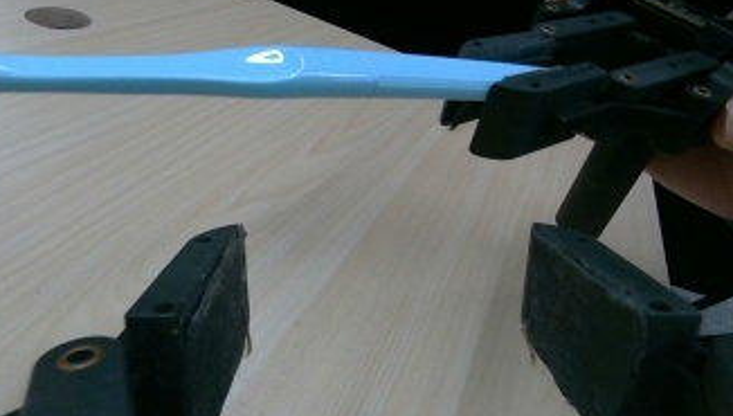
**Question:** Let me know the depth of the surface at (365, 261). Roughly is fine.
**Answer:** Approximately 27 centimetres.

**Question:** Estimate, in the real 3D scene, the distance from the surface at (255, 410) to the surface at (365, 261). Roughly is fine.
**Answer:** Approximately 11 centimetres.

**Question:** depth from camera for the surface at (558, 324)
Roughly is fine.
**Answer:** Approximately 8 centimetres.

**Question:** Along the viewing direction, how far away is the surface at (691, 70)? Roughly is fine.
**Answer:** Approximately 16 centimetres.

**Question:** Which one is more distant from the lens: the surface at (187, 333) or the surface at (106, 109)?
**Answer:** The surface at (106, 109).

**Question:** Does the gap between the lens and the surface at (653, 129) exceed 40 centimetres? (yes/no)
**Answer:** No.

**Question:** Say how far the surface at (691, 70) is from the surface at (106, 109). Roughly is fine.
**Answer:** Approximately 31 centimetres.

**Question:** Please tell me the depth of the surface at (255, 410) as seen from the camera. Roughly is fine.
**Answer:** Approximately 18 centimetres.

